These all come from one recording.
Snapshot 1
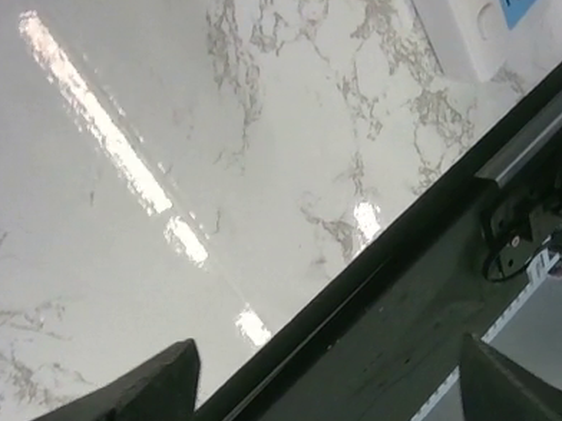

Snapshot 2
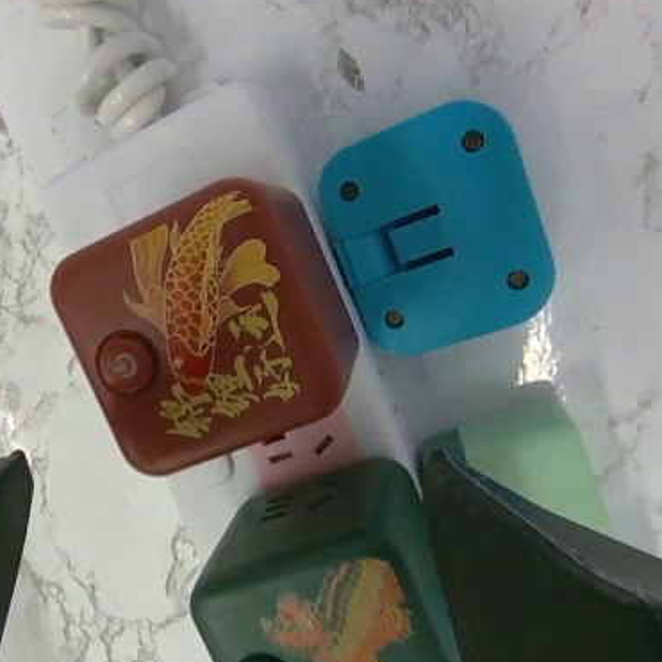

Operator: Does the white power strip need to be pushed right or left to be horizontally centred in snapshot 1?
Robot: left
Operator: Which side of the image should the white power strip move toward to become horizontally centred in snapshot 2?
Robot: right
